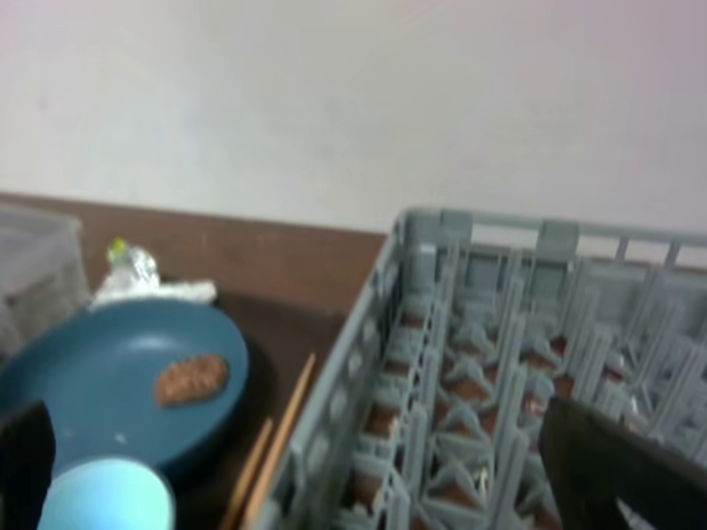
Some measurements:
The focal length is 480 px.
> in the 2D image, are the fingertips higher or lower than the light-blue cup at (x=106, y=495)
The fingertips are higher in the 2D image.
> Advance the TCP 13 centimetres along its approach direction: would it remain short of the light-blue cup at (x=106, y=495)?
no
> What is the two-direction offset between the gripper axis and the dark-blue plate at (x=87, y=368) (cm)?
You'd move 19.1 centimetres left and 19.4 centimetres down.
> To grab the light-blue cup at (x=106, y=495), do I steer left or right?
Left, judging by the image.
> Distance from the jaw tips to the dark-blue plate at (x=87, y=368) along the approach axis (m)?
0.277 metres ahead.
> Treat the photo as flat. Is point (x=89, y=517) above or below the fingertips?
In the photo, point (x=89, y=517) is below the fingertips.
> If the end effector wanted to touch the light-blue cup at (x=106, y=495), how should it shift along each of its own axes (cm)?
The gripper should go 10.2 centimetres left, 14.7 centimetres down and 10.6 centimetres forward.
